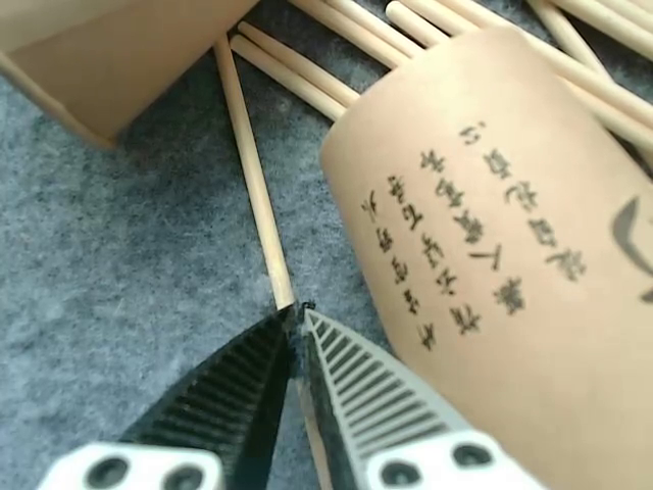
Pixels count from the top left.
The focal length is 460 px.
How far does the surface at (610, 59) lie from the point of view of this shot (centimetres)? A rough figure will do. Format: JSON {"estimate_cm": 14}
the depth at the surface at (526, 375) (centimetres)? A rough figure will do. Format: JSON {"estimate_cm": 7}
Say the depth of the surface at (536, 383). Give it in centimetres. A rough figure will do. Format: JSON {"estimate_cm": 7}
please estimate depth for the surface at (200, 223)
Give it in centimetres. A rough figure will do. Format: JSON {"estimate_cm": 14}
Estimate depth: the surface at (452, 316). Give it in centimetres. A rough figure will do. Format: JSON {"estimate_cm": 8}
What's the z-distance of the surface at (455, 163) from the camera (centimetres)? A rough figure will do. Format: JSON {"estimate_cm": 8}
